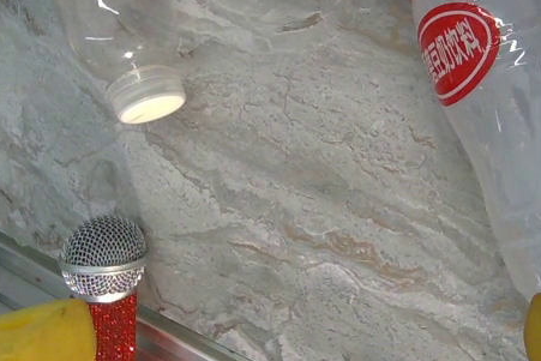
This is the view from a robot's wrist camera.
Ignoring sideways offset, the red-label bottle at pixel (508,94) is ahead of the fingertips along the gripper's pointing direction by 85 mm.
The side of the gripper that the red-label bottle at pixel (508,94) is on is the right.
